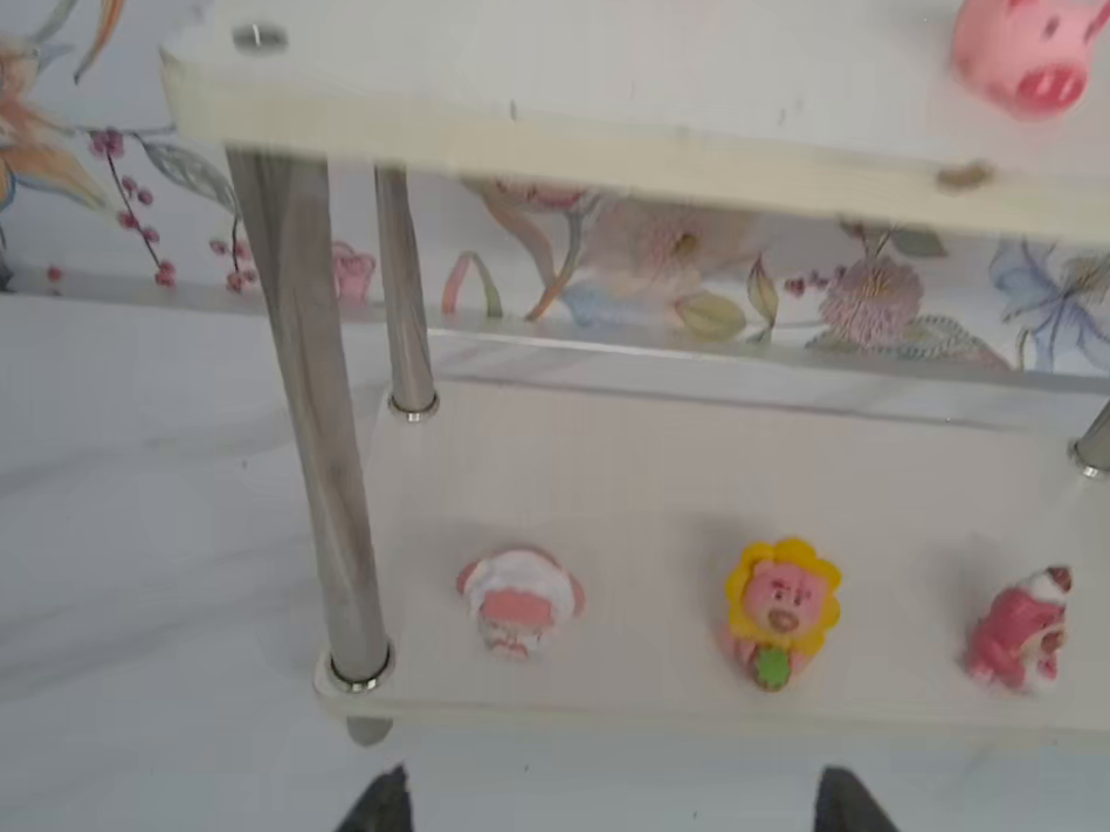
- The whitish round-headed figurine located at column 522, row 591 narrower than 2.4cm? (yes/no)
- No.
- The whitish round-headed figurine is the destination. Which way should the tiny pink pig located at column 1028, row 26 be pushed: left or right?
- Left.
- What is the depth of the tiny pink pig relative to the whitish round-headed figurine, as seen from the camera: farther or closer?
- Closer.
